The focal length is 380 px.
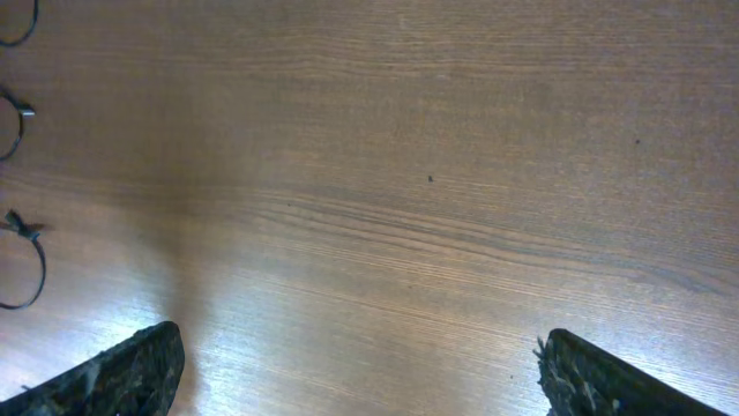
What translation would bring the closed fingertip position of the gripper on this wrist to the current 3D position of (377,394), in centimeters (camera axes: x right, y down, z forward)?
(1.2, 16.5, 30.3)

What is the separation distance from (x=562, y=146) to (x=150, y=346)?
0.35 metres

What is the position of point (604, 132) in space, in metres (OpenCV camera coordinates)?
(0.210, -0.066, 0.327)

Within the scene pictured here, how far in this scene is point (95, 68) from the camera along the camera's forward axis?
0.49 meters

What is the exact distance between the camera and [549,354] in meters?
0.09

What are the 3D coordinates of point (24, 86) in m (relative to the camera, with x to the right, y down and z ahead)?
(-0.490, -0.174, 0.533)

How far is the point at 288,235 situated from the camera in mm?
421

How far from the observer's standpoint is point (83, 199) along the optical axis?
50.9 centimetres

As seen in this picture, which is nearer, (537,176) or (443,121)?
(537,176)

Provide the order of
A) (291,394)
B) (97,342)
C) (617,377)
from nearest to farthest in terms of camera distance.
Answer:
(617,377) < (291,394) < (97,342)

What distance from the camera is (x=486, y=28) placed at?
352mm

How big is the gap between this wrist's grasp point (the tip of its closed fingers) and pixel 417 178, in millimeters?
293

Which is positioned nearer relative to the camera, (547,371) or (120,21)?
(547,371)

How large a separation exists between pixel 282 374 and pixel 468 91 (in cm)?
36.8

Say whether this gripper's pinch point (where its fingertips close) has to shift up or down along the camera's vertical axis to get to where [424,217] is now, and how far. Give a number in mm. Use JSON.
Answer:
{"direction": "up", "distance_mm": 24}

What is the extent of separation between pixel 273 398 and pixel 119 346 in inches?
16.23

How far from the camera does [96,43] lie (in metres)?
0.49

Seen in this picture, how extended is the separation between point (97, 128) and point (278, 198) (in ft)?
0.94

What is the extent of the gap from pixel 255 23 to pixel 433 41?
0.20 m

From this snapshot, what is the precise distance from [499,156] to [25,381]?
73.4cm

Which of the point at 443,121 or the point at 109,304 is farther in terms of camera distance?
the point at 109,304

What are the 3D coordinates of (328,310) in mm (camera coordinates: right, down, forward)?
(-41, 112, 410)

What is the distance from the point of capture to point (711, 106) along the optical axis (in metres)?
0.30

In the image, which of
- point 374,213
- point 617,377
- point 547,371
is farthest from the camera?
point 374,213

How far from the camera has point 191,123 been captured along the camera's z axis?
45.2 cm

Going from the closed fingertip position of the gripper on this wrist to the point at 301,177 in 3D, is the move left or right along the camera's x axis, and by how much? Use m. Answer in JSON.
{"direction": "left", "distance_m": 0.070}

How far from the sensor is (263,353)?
17.18 inches
